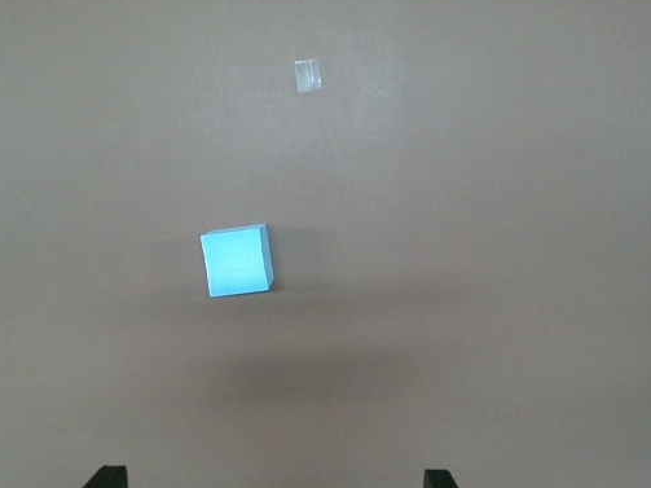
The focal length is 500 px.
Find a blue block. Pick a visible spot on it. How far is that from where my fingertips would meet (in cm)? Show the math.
Where the fingertips would meet: at (278, 478), depth ~ 16.4 cm
Blue block: at (237, 251), depth ~ 48.3 cm
Forward = object depth - fingertip depth = 48.3 - 16.4 = 31.9 cm
Right of the fingertips ~ -5.9 cm
Down from the fingertips ~ -9.8 cm
Straight-line distance = sqrt(forward**2 + right**2 + down**2) = sqrt(31.9**2 + (-5.9)**2 + (-9.8)**2) = 33.9 cm
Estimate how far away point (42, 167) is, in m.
0.522
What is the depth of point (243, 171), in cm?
52.1
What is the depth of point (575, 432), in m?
0.579
